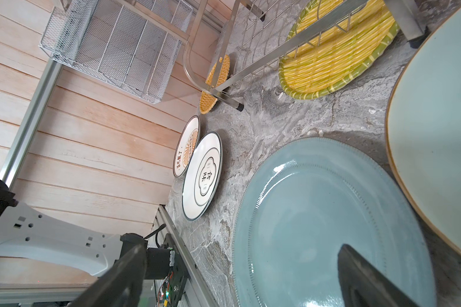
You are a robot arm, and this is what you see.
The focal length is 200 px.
Operator: Does the cream plate at (204, 169) lie to the left of the gripper?
Robot: Yes
Operator: If you start at the yellow plate at (323, 67) and move toward the cream plate at (204, 169) in the picture, do you go down or up?
Robot: down
Operator: Suppose the yellow plate at (323, 67) doesn't move. Would the cream plate at (204, 169) have to travel farther from the camera or closer to the camera to reach it?
Robot: closer
Operator: To end up at the celadon plate at (322, 199), should the cream plate at (204, 169) be nudged left or right?
Robot: right
Operator: As seen in the frame, should the celadon plate at (322, 199) be carried up or down to reach the yellow plate at (323, 67)?
Robot: up
Operator: If someone dragged the cream plate at (204, 169) to the celadon plate at (322, 199), would that drag bring the object closer to the camera or farther from it?
Robot: closer
Operator: To line up sideways with the yellow plate at (323, 67), should the gripper move to the left or to the right?
Robot: right
